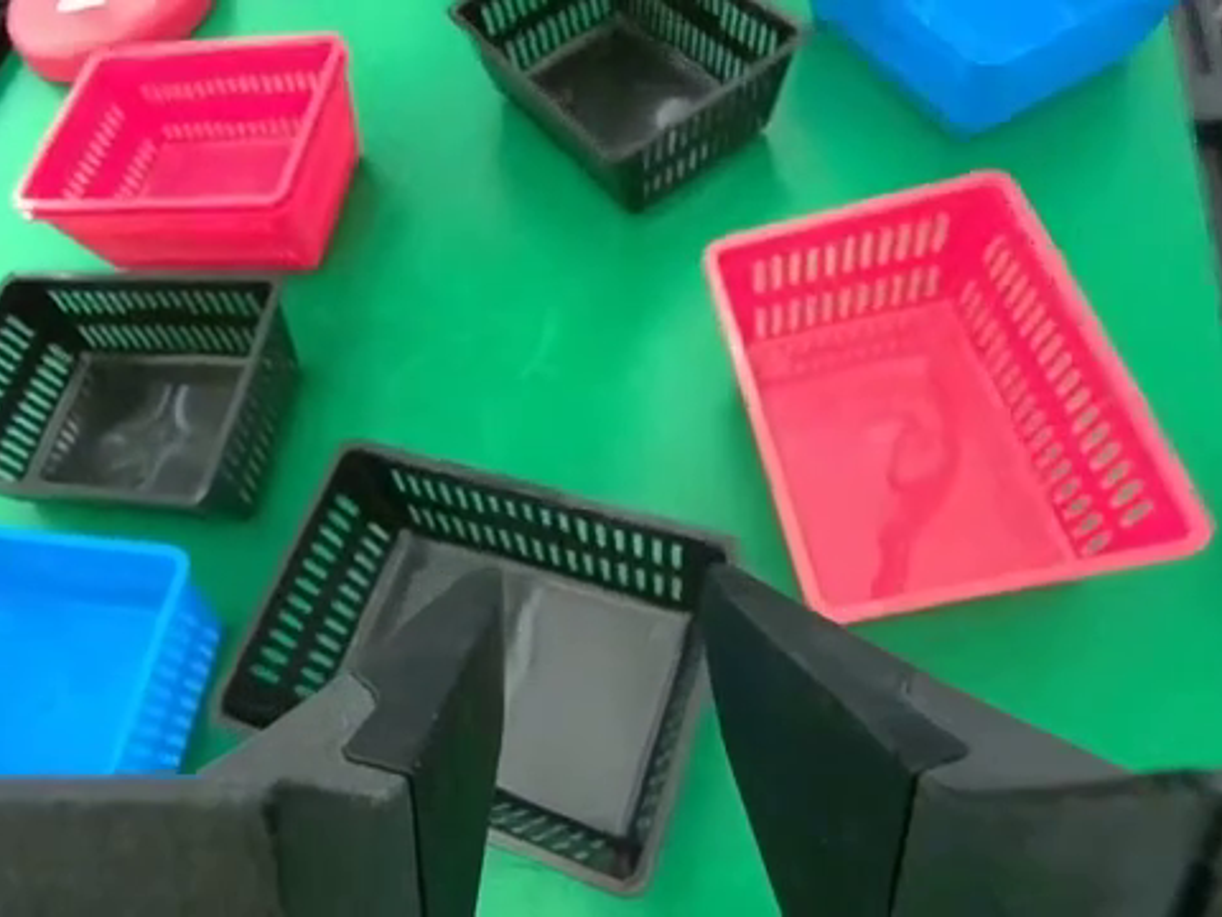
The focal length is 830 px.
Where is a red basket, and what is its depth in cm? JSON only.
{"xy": [192, 174], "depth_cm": 45.8}
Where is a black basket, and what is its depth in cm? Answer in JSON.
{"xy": [123, 383], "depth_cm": 41.3}
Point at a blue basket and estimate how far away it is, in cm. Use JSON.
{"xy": [8, 663], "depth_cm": 35.3}
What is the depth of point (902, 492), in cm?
31.3
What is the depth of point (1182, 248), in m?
0.335
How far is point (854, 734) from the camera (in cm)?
6.6
